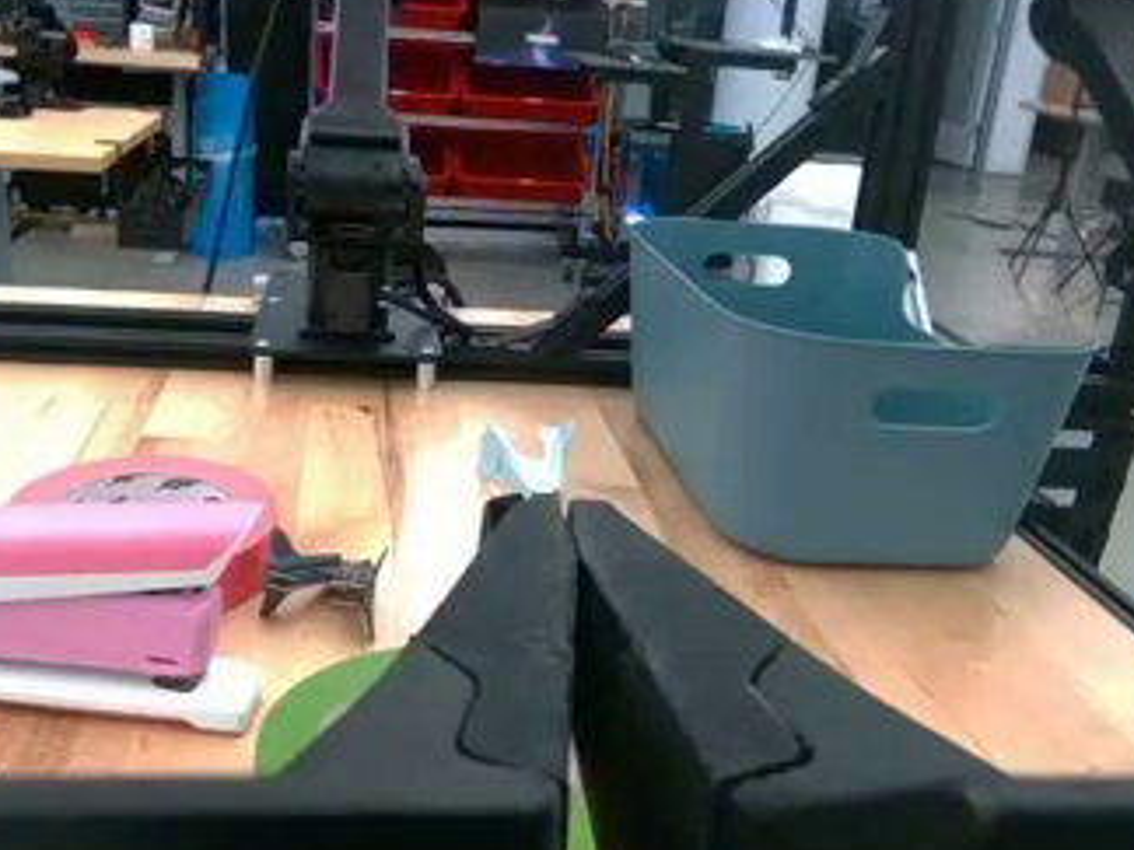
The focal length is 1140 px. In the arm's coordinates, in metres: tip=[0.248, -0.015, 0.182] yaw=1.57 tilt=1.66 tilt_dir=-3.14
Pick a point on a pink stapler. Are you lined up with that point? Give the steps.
Pink stapler: pixel (43, 582)
Where the gripper would land, going straight down: below the picture
Offset right in the picture ≈ -0.143 m
Offset up in the picture ≈ 0.251 m
Picture right, in the arm's axes = (cos(yaw), sin(yaw)) = (cos(1.57), sin(1.57)) = (0.001, 1.000)
Picture up, in the arm's axes = (-sin(yaw), cos(yaw)) = (-1.000, 0.001)
Move = offset right · picture right + offset up · picture up = -0.143 · (0.001, 1.000) + 0.251 · (-1.000, 0.001) = (-0.251, -0.143) m
New position = tip + move = (0.248, -0.015) + (-0.251, -0.143) = (-0.003, -0.158) m
Length of the move = √((-0.251)² + (-0.143)²) = 0.289 m
Lined up (within 0.02 m)? 0.289 ≥ 0.02, so no
